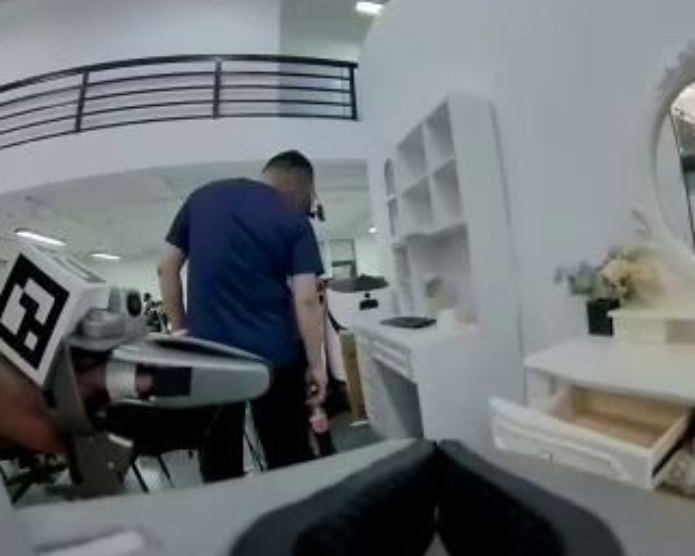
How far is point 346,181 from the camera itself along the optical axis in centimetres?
420.0

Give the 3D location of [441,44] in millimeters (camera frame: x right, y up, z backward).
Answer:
(547, 1568, -1851)

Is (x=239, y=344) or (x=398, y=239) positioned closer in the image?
(x=239, y=344)

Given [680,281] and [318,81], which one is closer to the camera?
[680,281]

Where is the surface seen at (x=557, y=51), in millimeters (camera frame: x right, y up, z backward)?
(810, 969, -1010)

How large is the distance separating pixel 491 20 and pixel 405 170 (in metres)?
1.03

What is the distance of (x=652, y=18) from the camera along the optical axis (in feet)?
1.92

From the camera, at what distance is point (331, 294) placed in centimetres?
285.4

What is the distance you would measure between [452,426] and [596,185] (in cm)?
123.6

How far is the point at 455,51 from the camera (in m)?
1.72

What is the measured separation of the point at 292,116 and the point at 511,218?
9.669ft

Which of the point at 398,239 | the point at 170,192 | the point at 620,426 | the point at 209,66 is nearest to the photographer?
the point at 620,426

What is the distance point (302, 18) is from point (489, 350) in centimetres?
479.4

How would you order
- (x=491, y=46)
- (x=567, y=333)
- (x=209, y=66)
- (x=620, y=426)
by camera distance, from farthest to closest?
1. (x=209, y=66)
2. (x=491, y=46)
3. (x=567, y=333)
4. (x=620, y=426)

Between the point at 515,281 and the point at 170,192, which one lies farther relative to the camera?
the point at 170,192

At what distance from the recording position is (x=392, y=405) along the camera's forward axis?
200.4 centimetres

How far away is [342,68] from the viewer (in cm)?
370.2

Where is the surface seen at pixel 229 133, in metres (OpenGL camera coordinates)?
(-1.308, 1.512, -3.409)

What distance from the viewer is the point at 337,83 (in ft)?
12.23

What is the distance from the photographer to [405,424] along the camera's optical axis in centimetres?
201.6

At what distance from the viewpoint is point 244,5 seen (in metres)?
3.54

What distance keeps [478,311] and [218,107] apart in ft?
11.46

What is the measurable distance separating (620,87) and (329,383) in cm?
275.8
